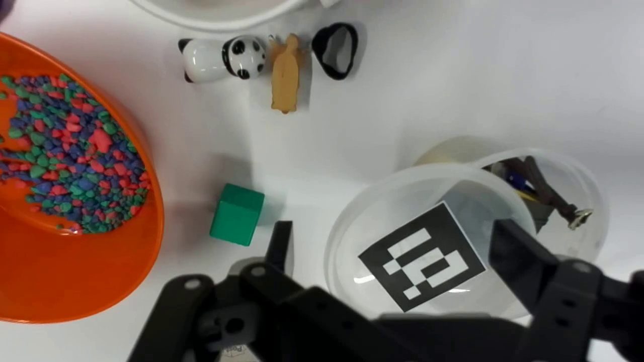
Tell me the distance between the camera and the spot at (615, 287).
Close to 11.3 cm.
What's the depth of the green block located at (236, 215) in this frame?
The green block located at (236, 215) sits about 24.9 cm away.
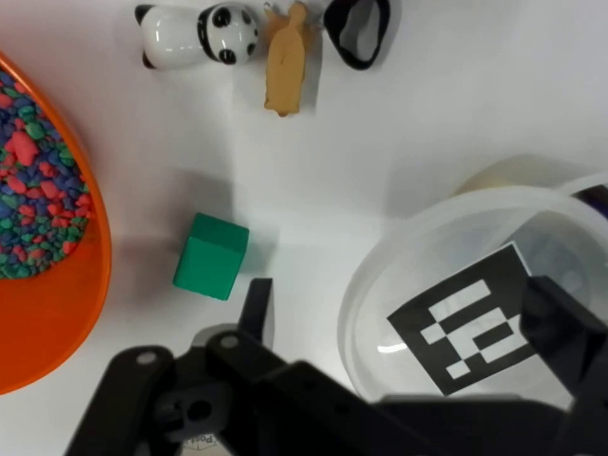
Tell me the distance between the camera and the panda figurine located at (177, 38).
Close to 20.1 cm.
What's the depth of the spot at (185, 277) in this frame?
The spot at (185, 277) sits about 22.9 cm away.
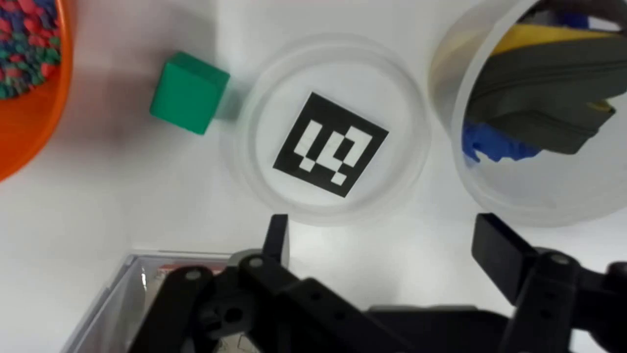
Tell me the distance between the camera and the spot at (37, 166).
Close to 22.6 cm.
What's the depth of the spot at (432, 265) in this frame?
The spot at (432, 265) sits about 28.2 cm away.
